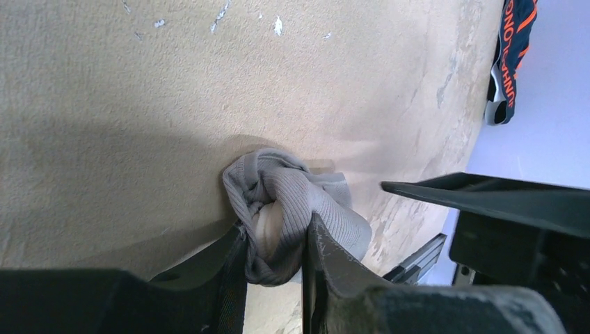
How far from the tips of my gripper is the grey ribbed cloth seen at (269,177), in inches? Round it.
1

